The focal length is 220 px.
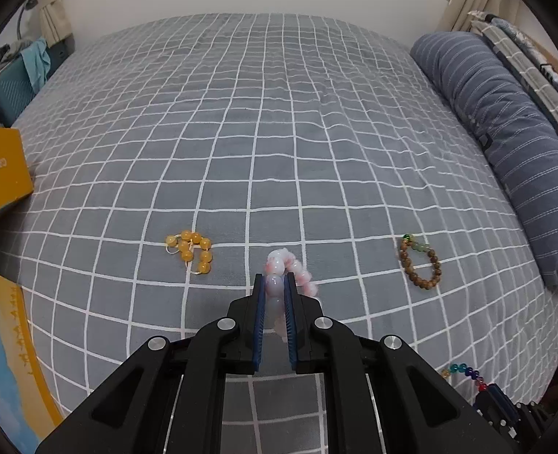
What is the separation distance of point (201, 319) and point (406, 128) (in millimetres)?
443

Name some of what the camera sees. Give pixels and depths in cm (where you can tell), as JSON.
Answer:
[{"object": "bed", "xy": [275, 135], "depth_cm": 27.5}, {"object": "pink bead bracelet", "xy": [291, 268]}]

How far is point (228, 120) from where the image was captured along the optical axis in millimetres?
284

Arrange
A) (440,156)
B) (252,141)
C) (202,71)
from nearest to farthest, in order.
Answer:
(252,141) → (440,156) → (202,71)

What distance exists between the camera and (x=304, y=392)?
0.134m

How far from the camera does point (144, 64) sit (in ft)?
1.286

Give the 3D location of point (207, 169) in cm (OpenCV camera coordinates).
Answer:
(-7.9, -6.3, 23.3)

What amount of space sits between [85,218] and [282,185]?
22.7 cm

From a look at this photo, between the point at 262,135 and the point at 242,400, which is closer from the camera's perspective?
the point at 242,400

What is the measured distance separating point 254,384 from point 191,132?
0.293 m

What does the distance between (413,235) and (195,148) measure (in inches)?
10.87

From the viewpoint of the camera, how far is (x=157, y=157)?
0.236 meters

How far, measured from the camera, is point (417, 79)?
510mm

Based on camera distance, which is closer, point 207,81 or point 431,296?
point 431,296

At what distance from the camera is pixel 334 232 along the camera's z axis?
20.9 cm

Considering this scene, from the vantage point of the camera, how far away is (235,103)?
0.311 meters

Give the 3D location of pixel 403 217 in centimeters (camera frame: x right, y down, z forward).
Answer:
(14.3, -1.1, 23.0)

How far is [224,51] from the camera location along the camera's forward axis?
0.430 m
